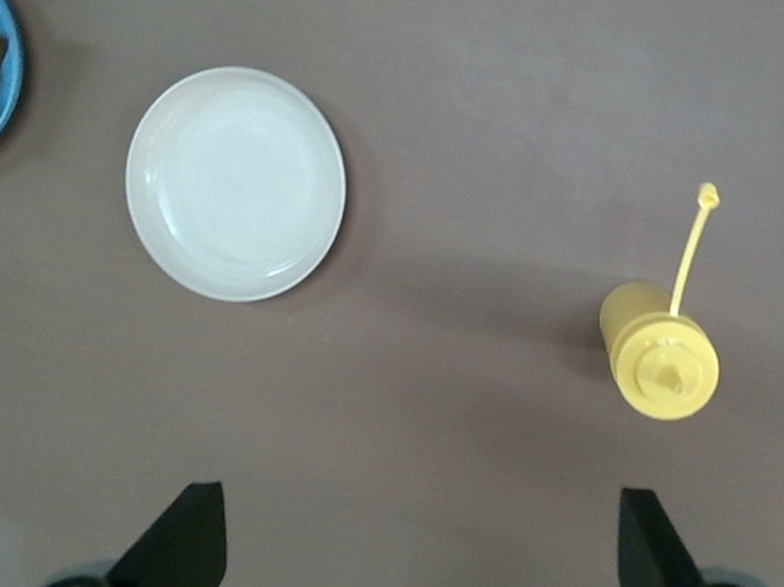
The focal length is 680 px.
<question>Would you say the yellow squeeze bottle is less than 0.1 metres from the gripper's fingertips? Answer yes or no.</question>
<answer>no</answer>
